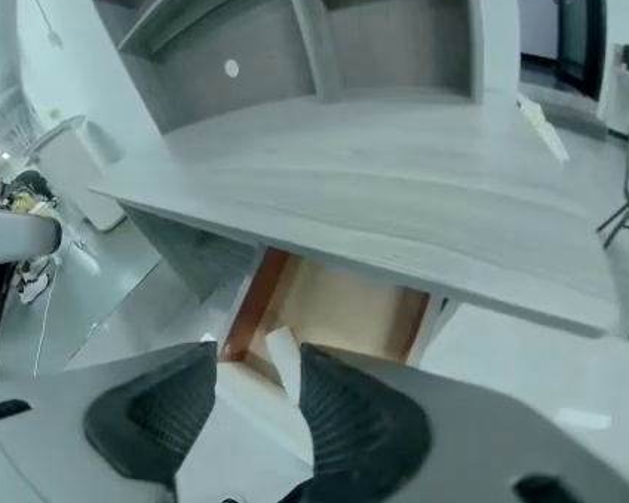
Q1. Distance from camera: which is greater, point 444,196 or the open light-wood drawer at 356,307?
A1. The open light-wood drawer at 356,307.

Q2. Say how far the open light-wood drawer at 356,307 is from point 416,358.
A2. 0.089 metres.

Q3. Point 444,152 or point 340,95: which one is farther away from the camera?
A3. Point 340,95.

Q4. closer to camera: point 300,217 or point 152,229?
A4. Point 300,217.

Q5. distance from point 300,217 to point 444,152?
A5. 0.142 metres.

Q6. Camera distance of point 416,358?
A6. 0.165 metres.

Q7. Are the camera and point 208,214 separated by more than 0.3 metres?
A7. No.

